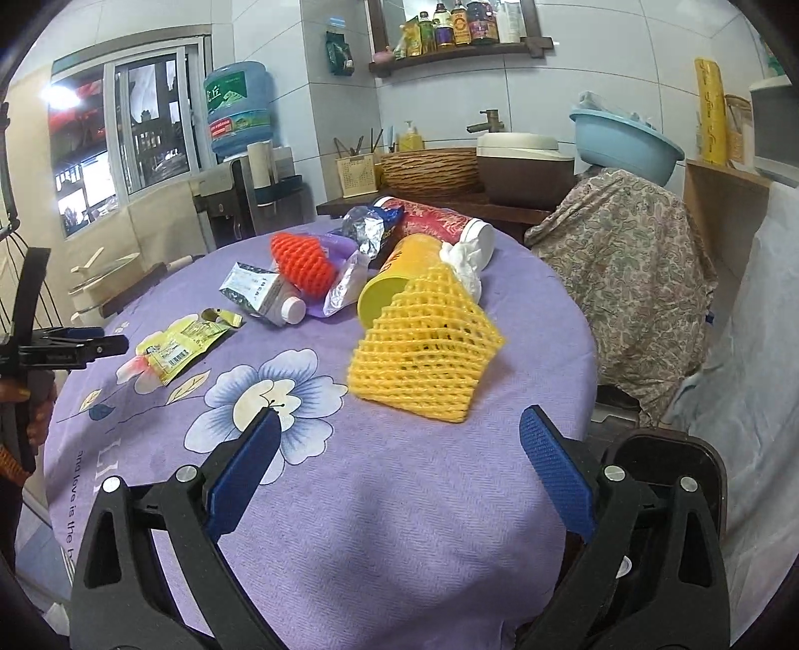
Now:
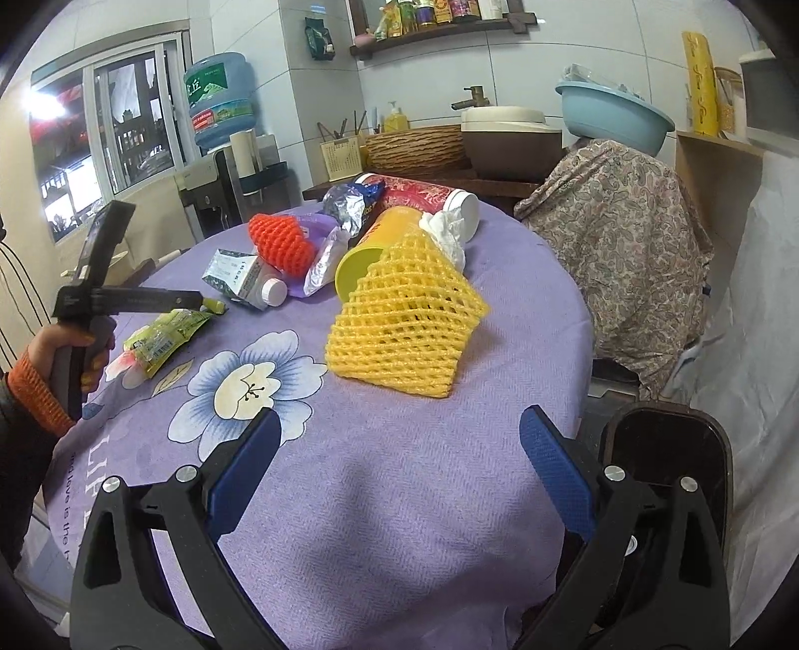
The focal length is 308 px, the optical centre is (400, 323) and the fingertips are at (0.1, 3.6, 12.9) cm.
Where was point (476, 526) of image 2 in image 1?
[487, 540]
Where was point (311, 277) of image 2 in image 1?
[331, 298]
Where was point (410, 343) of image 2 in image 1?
[429, 370]
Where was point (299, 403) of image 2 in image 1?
[320, 422]
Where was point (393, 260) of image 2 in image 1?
[418, 292]
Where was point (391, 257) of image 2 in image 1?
[416, 288]
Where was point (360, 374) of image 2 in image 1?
[381, 397]
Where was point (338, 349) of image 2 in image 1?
[360, 373]
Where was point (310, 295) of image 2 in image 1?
[329, 315]
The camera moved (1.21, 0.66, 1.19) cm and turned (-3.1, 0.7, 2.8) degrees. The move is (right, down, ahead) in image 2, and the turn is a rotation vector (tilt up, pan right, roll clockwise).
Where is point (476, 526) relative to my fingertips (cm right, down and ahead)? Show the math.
In image 1: (487, 540)
Lens distortion: too large to triangulate
Depth ≈ 11.6 cm
Right of the camera ≈ 3.5 cm
Down from the camera ≈ 9.3 cm
From the fingertips = (right, down, depth) - fingertips = (3.5, 9.3, 11.6) - (0.1, 3.6, 12.9) = (3.4, 5.7, -1.3) cm
Would the fingertips close on that exact spot? no
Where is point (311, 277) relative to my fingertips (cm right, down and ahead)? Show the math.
In image 1: (331, 298)
Lens distortion: too large to triangulate
Depth ≈ 28.9 cm
Right of the camera ≈ -8.6 cm
Down from the camera ≈ -4.5 cm
From the fingertips = (right, down, depth) - fingertips = (-8.6, -4.5, 28.9) - (0.1, 3.6, 12.9) = (-8.7, -8.1, 16.0) cm
Would the fingertips close on that exact spot? no
